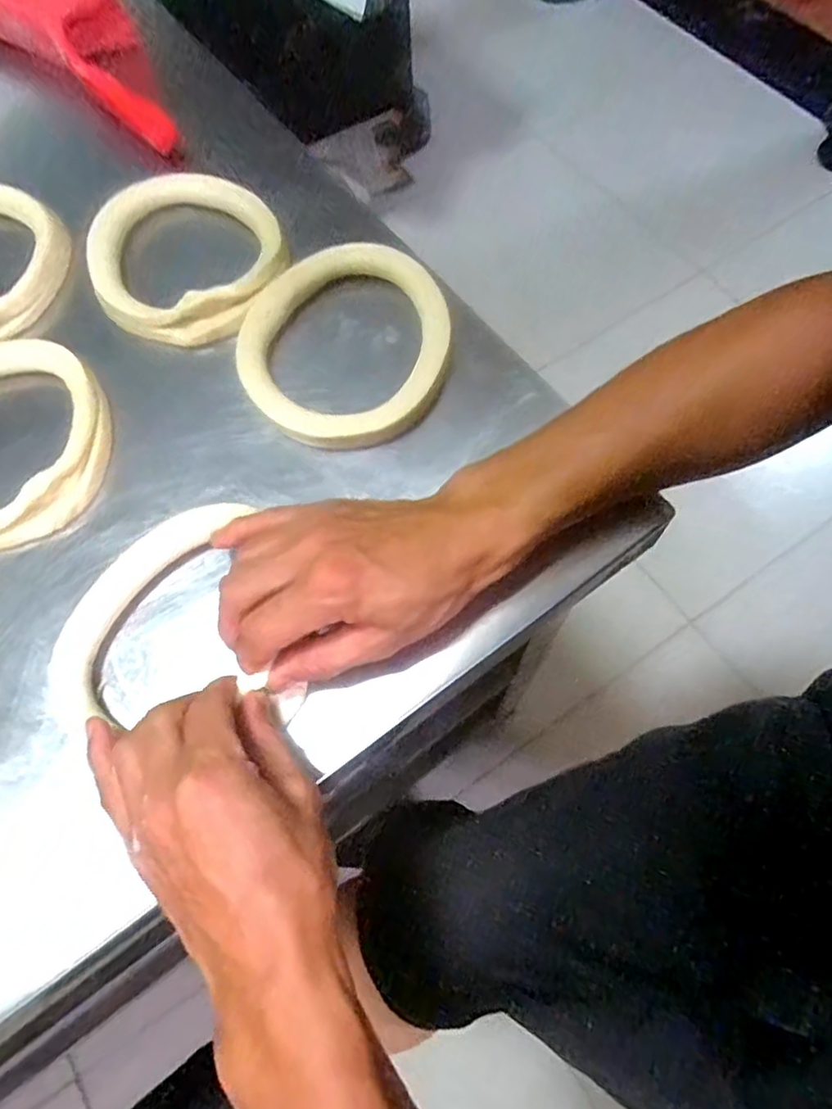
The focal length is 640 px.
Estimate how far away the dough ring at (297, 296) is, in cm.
42.9
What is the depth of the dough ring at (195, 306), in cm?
45.8
